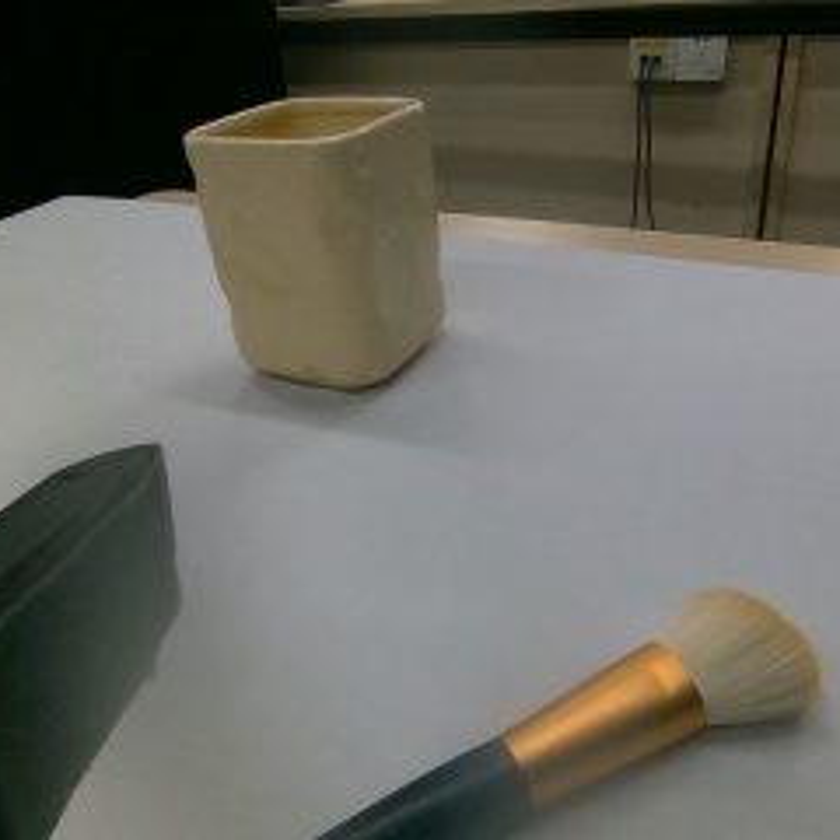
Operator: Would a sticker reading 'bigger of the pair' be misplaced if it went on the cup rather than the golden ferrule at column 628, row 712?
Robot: No
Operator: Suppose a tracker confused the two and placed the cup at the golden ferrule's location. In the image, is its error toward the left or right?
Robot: Right
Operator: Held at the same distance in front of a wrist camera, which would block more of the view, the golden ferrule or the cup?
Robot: The cup
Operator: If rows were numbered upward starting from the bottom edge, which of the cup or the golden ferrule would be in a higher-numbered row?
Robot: The cup
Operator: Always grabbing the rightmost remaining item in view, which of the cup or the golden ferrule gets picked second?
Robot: The cup
